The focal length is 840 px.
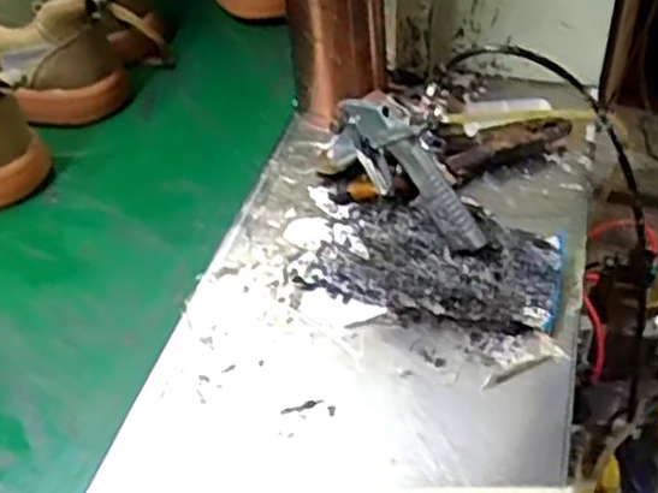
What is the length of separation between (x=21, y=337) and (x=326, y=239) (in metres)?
0.204

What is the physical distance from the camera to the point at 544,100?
0.660m

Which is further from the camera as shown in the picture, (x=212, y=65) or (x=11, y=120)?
(x=212, y=65)

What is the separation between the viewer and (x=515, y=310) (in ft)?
1.643

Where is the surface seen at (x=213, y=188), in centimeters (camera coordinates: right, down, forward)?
(-8.9, -4.5, 65.5)

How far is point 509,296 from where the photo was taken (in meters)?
0.511

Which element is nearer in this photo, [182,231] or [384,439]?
[384,439]

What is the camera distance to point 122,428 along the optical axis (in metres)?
0.476

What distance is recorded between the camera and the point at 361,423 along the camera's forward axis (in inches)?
17.88

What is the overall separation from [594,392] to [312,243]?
785 millimetres

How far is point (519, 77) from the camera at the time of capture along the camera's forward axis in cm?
71.7

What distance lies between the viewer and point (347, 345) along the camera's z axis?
495 millimetres

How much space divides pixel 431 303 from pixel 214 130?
1.030 feet

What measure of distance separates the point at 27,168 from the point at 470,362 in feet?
1.195

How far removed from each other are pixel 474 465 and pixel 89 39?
1.542ft

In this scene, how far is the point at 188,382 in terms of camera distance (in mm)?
488

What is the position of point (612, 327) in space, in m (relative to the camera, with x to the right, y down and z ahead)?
(0.403, 0.115, 1.176)

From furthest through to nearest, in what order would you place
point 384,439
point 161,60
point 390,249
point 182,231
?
point 161,60 → point 182,231 → point 390,249 → point 384,439

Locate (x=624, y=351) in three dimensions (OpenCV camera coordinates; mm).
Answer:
(424, 151, 1187)

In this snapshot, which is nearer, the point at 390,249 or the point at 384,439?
the point at 384,439

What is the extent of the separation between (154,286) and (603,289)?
781mm

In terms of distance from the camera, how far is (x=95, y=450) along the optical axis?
1.543 ft

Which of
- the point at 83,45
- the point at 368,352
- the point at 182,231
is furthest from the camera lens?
the point at 83,45
